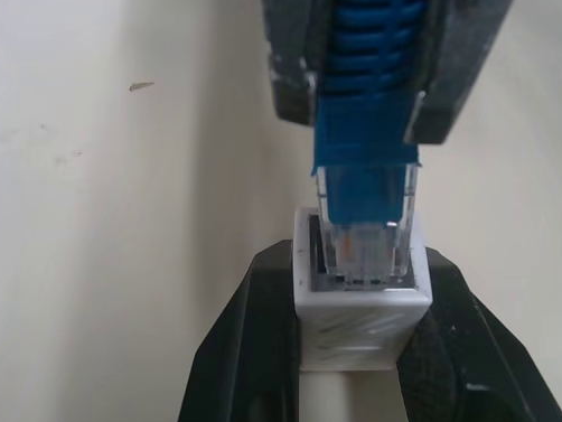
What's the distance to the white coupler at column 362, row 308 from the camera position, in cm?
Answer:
about 6.6 centimetres
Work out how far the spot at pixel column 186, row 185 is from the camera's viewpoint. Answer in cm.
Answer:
about 11.7 centimetres
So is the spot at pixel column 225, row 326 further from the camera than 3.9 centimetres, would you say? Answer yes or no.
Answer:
yes
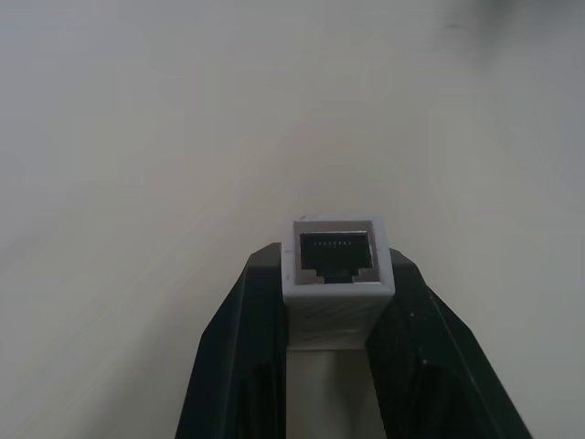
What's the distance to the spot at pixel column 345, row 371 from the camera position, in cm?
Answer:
about 8.7 centimetres
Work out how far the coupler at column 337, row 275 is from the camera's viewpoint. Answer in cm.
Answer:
about 6.9 centimetres
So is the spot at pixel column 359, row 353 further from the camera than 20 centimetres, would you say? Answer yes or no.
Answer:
no
